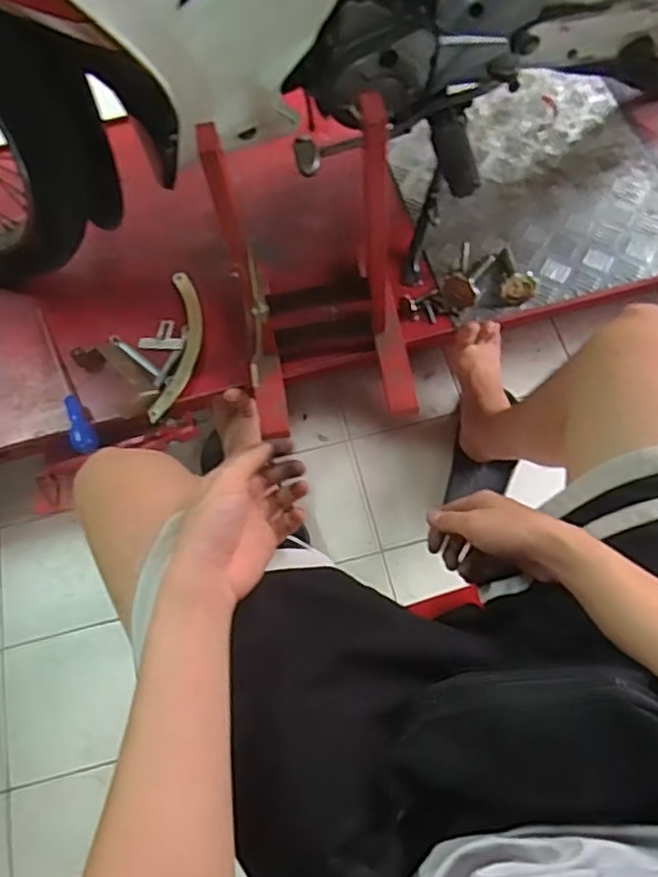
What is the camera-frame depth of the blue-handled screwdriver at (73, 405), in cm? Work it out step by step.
Edges: (38, 309), (91, 454)
Physical size parallel to the image plane ≈ 22.2 cm
Size in pixels = √((91 − 38)² + (454 − 309)²) = 154 px
Focal length ≈ 670 px
Depth = focal length × physical size ÷ size in pixels = 670 × 22.2 ÷ 154 = 96.6 cm
